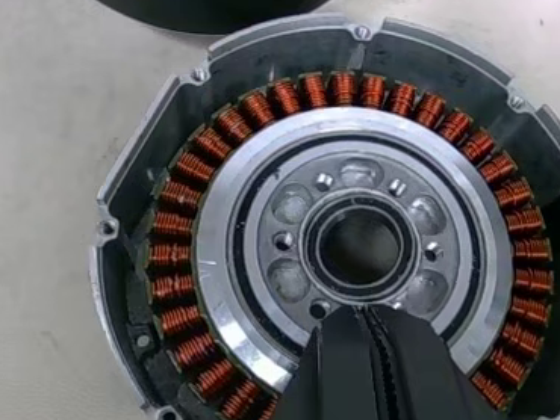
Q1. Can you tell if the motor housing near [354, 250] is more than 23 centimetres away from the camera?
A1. Nope.

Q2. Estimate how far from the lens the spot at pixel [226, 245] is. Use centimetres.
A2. 10.8

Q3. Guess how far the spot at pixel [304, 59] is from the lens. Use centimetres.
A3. 12.5

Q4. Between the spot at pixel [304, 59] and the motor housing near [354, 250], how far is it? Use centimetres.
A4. 4.2

